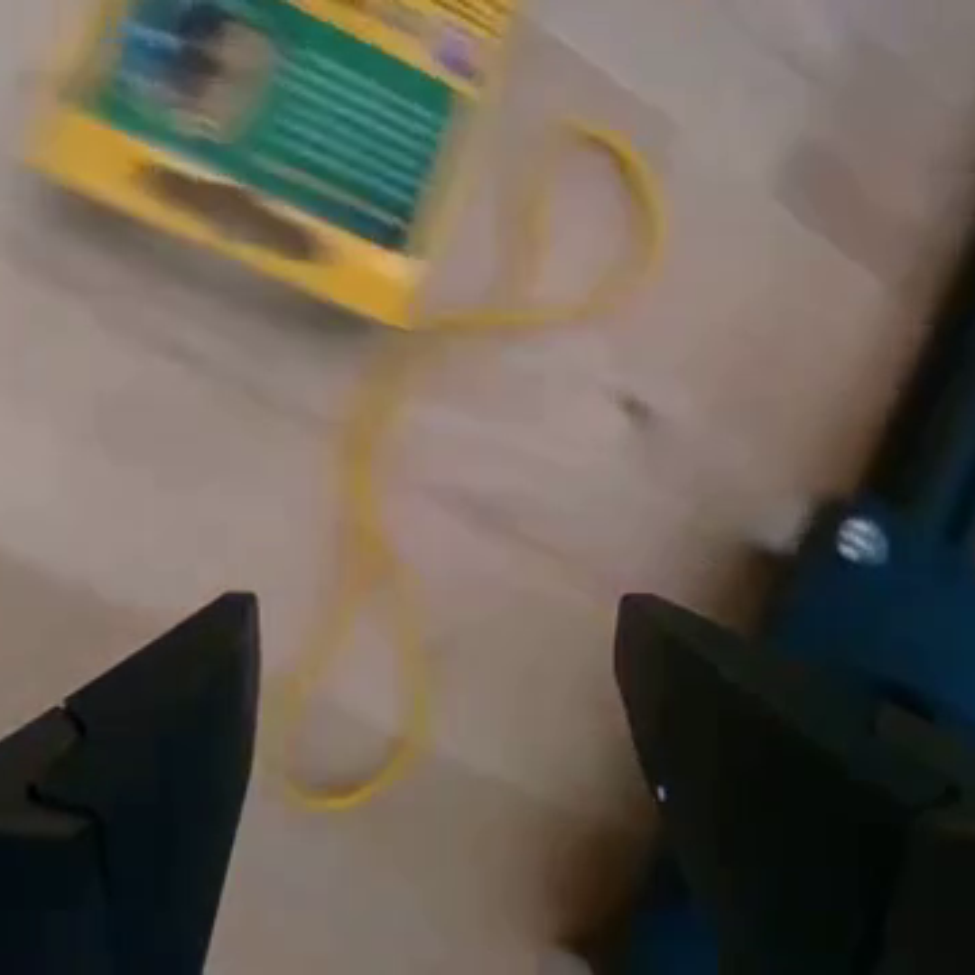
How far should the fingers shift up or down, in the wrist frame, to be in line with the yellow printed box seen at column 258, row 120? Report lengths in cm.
6.1 cm up.

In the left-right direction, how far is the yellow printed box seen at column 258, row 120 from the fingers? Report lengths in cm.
3.0 cm to the left.

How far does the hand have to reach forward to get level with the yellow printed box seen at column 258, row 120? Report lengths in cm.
7.0 cm.

